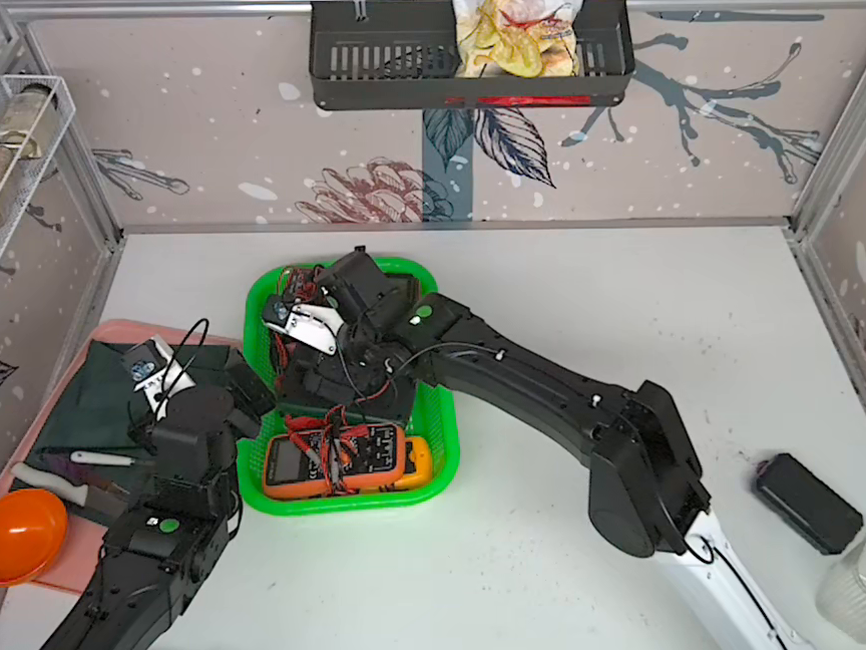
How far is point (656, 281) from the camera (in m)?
1.150
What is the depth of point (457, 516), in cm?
91.6
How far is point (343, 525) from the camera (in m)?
0.903
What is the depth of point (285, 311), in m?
0.806
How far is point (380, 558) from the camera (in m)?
0.886
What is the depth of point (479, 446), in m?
0.978
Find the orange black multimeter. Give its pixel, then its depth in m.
(343, 457), 0.864 m
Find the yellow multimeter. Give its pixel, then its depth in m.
(417, 473), 0.896 m
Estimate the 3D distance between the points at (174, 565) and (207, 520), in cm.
6.4
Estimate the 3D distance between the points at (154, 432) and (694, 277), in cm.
83.7
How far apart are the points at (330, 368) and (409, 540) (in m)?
0.242
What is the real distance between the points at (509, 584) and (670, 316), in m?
0.482
